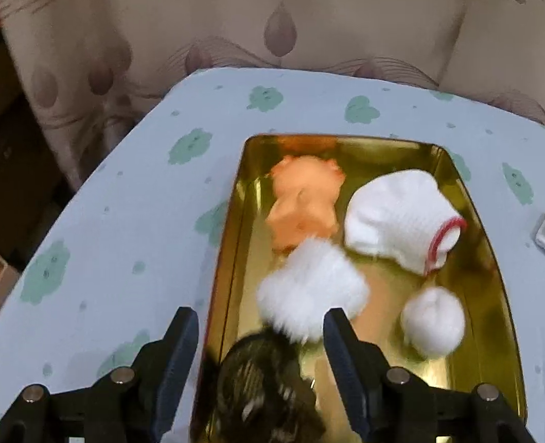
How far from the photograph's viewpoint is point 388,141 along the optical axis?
0.248 m

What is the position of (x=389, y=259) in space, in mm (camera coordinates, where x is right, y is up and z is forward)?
(89, -29, 227)

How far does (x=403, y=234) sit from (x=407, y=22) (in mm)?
326

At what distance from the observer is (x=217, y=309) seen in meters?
0.165

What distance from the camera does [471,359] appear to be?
0.551 feet

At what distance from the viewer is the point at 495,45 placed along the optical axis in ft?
1.015

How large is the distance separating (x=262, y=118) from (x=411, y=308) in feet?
0.890

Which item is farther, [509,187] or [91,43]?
[91,43]

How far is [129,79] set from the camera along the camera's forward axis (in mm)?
473

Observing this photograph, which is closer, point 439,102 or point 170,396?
point 170,396

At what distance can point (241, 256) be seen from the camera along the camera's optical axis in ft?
0.738

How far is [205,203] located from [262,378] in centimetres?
16.4

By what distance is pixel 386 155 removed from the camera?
0.842 feet

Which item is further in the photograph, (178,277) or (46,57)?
(46,57)

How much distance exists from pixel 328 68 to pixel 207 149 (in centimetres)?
24.6

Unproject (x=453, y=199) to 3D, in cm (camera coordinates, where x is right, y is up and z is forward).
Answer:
(14.3, 1.8, 22.1)

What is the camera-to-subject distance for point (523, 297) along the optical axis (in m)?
0.196

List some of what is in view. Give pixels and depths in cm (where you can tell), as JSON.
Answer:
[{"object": "white fluffy pompom", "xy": [309, 289], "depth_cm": 16.6}, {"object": "gold tray", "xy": [492, 245]}, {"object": "orange plush toy", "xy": [304, 204], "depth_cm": 20.7}, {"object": "small white ball", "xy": [433, 320], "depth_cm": 16.3}]
